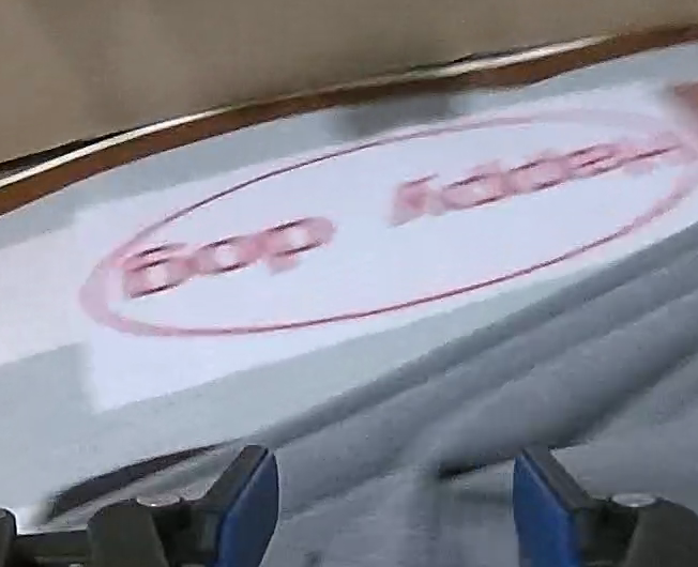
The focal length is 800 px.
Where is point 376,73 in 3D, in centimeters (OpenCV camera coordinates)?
(1.4, -11.6, 43.0)

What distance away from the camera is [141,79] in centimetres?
37.6

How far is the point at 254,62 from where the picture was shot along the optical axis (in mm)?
397

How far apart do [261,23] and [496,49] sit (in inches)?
5.69

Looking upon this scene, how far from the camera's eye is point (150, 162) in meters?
0.38

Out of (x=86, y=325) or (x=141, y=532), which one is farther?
(x=86, y=325)

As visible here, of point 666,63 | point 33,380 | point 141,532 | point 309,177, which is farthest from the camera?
point 666,63

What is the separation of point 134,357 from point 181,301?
3.2cm

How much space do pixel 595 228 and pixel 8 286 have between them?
25.7cm

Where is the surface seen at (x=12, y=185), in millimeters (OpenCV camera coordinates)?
(-168, -49, 373)

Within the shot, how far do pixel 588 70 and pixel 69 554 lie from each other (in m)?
0.41

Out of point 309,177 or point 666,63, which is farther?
point 666,63

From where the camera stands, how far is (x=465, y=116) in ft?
1.31

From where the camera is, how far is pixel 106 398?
0.28m

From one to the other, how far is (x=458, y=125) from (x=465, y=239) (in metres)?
0.08

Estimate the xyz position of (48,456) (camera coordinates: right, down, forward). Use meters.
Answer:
(-0.107, 0.061, 0.266)

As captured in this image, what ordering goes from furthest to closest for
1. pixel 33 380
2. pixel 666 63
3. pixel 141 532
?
pixel 666 63, pixel 33 380, pixel 141 532

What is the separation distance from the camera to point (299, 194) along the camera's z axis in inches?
14.21

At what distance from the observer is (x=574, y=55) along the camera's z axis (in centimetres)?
44.6

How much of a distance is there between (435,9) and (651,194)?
0.518 feet

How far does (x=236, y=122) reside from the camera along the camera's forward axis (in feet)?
1.31

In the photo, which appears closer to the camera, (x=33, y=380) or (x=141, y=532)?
(x=141, y=532)

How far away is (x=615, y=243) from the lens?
1.084ft
